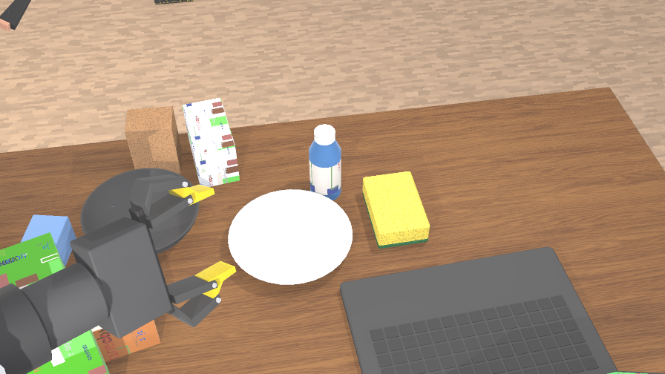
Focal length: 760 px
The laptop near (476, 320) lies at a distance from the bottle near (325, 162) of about thirty centimetres.
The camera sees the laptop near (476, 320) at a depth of ninety-eight centimetres.
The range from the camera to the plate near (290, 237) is one hundred nine centimetres.
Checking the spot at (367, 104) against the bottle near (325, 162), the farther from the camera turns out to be the spot at (367, 104).
